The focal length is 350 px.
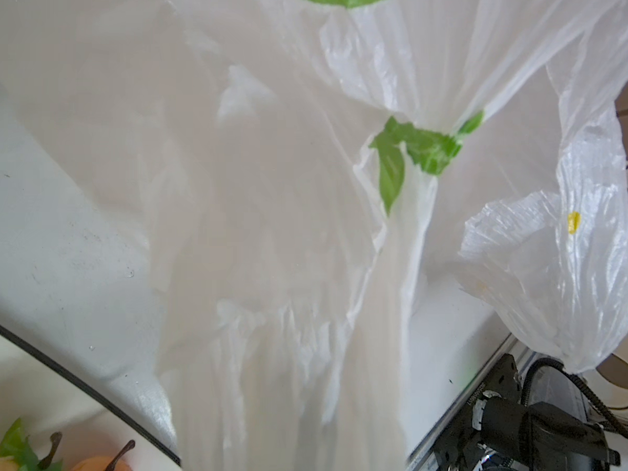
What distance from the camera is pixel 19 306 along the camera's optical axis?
22.9 cm

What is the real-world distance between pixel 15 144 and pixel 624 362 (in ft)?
2.943

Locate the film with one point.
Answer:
[297,274]

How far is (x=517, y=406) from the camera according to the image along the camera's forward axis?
0.470 metres

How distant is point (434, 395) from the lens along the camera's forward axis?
1.509 ft

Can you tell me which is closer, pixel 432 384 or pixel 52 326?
pixel 52 326

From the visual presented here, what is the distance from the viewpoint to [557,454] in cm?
39.8

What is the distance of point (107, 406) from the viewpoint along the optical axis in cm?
25.0

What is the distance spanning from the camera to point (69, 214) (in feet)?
0.797

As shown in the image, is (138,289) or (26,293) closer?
(26,293)

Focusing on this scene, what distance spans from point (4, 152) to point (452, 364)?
50.7 centimetres

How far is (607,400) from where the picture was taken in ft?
2.279

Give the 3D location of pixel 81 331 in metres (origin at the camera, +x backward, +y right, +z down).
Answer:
(-0.248, -0.162, 0.062)

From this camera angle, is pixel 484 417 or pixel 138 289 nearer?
pixel 138 289

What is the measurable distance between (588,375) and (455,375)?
41.3cm

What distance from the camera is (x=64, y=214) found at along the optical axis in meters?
0.241

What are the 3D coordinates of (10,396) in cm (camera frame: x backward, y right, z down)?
(-22.1, -18.6, 9.2)

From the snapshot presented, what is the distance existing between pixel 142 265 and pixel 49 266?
5.8cm
